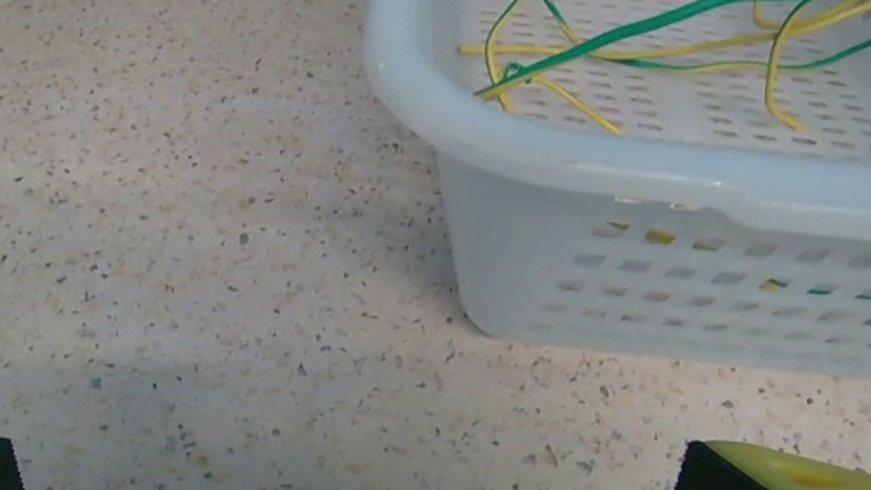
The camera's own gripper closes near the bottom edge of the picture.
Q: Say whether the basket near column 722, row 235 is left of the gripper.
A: no
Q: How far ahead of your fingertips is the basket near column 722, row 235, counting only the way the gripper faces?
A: 0.052 m
